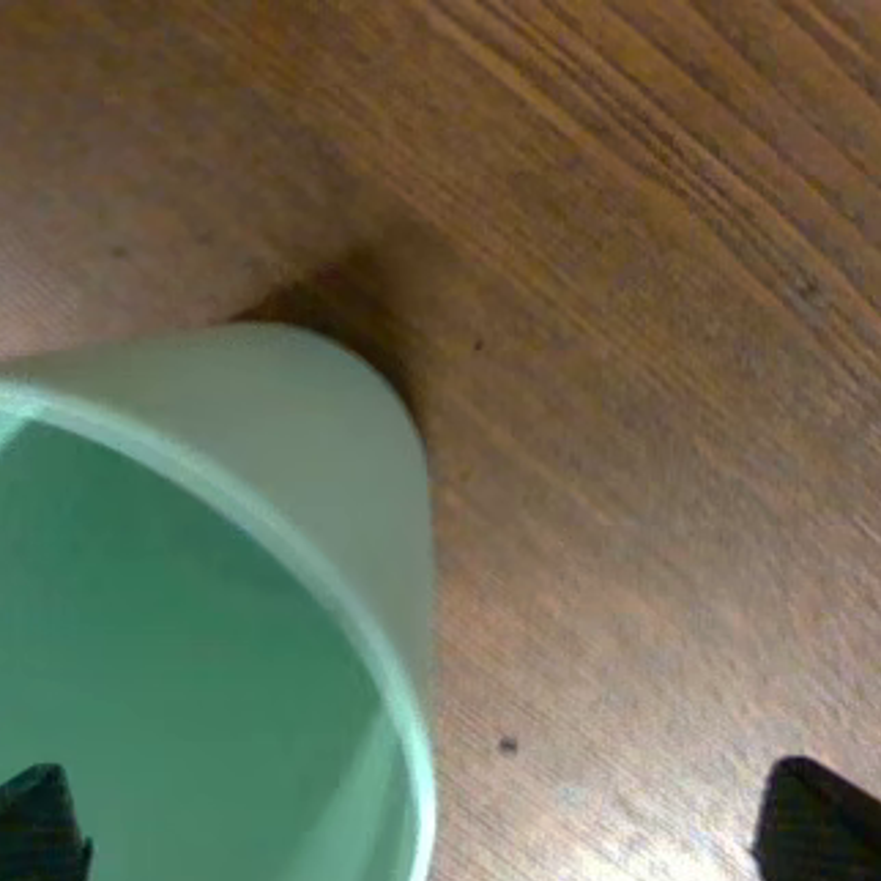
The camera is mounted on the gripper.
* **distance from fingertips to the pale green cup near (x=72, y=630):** 73 millimetres
